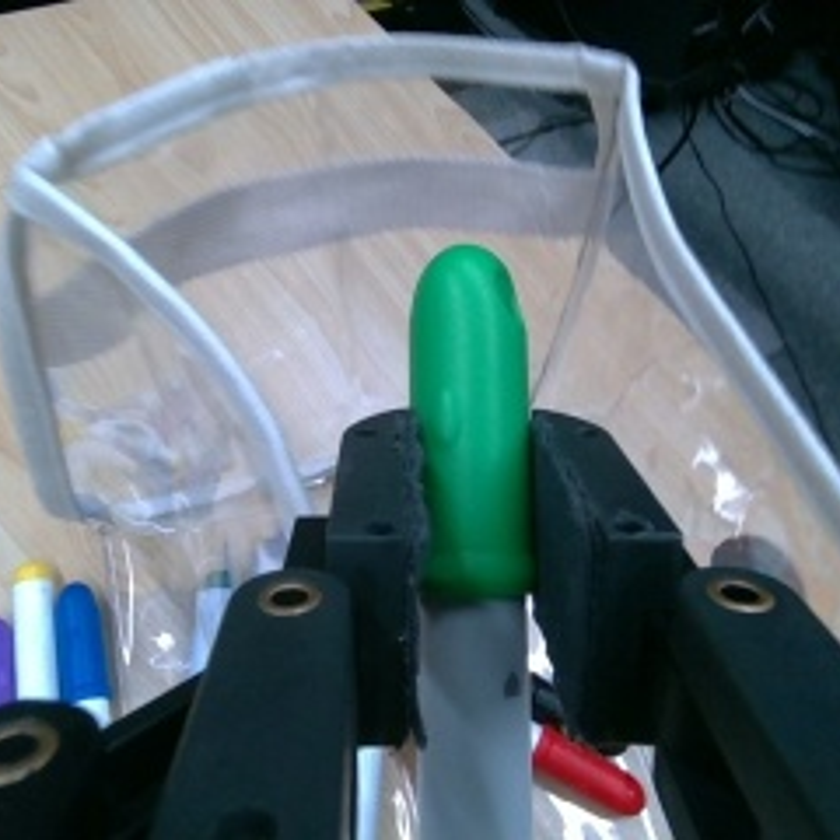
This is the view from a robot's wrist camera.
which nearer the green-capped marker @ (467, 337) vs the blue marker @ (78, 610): The green-capped marker.
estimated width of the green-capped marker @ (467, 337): 15 millimeters.
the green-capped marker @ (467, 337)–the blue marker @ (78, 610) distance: 236 millimeters.
